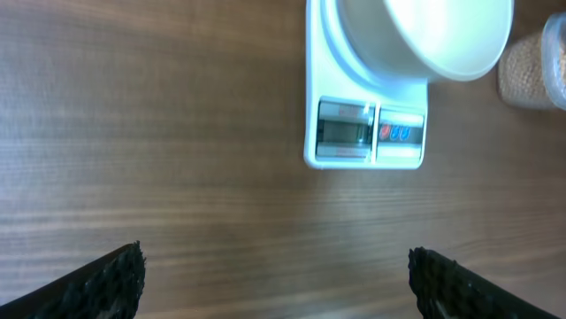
Question: How long would a straight line from the scale near (367, 133) to the table near (178, 133) be, in centimetres? Reply in plain English.
Answer: In the real scene, the scale near (367, 133) and the table near (178, 133) are separated by 17.7cm, point to point.

Question: How long would a straight line from point (102, 53) to point (68, 262) be, in centimetres? Reply in plain English.
Answer: In the real scene, point (102, 53) and point (68, 262) are separated by 14.8cm, point to point.

Question: How long would a straight line from point (162, 229) to point (84, 291) be, in centimetres? Reply in plain English.
Answer: In the real scene, point (162, 229) and point (84, 291) are separated by 15.8cm, point to point.

Question: How long would a straight line from point (367, 119) to point (363, 281) be, in centimetres? Reply in plain English.
Answer: In the real scene, point (367, 119) and point (363, 281) are separated by 16.8cm, point to point.

Question: Say whether the table near (178, 133) sits closer to the lens than the scale near (367, 133) does. True or false?
Answer: True

